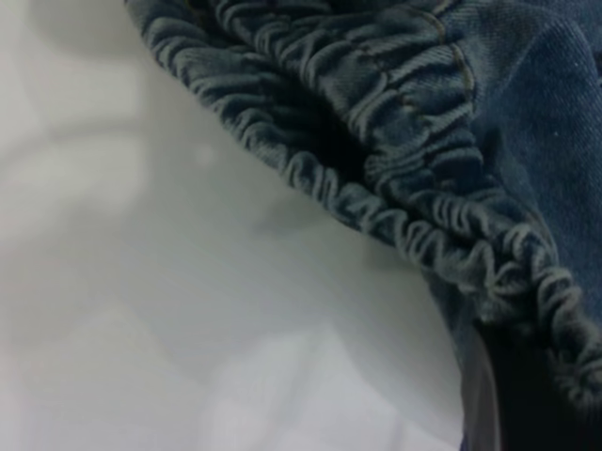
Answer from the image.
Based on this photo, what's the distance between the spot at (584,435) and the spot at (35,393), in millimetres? around 157 mm
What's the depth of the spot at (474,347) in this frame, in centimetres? around 11.6 cm
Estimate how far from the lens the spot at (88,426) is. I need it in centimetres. around 18.5 cm
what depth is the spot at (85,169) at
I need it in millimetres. around 173 mm
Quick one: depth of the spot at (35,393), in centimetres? around 17.9 cm
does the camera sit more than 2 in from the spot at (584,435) yes
